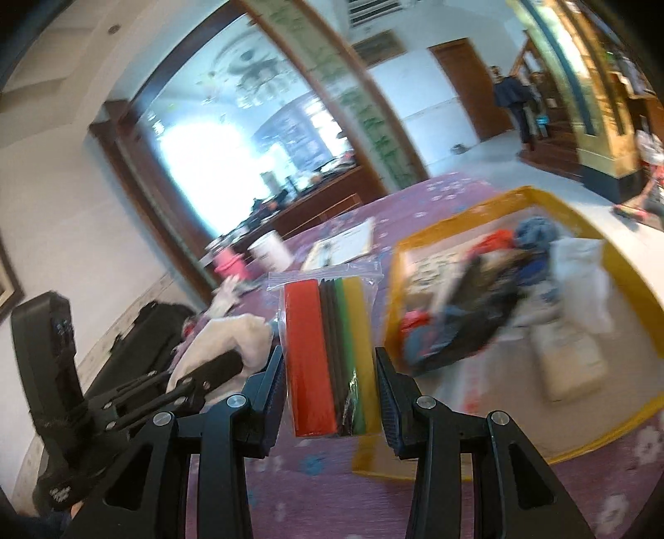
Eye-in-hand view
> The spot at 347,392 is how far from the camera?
10.0 cm
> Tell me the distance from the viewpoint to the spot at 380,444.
15.3 cm
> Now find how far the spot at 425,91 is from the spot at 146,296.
487.4 cm
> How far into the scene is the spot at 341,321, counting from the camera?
11.6 cm
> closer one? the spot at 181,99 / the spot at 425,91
the spot at 181,99
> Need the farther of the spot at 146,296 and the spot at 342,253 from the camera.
the spot at 146,296
